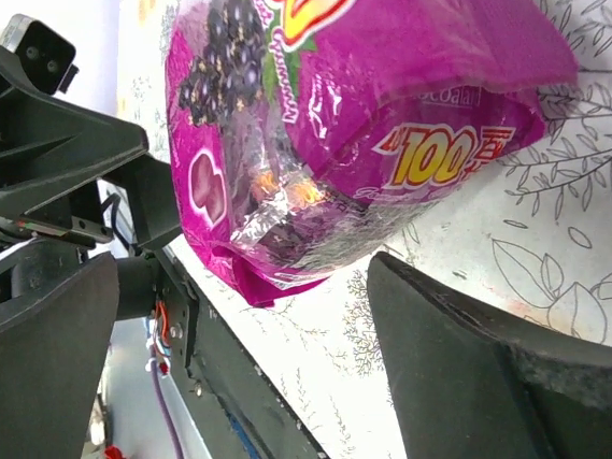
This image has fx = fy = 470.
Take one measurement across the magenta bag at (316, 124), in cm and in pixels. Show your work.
True span ≈ 13.6 cm
Endpoints: (169, 124), (542, 124)
Apparent span = 542 - 169 = 373 px
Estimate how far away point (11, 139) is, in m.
0.237
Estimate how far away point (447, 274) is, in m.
0.169
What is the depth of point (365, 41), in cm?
10.6
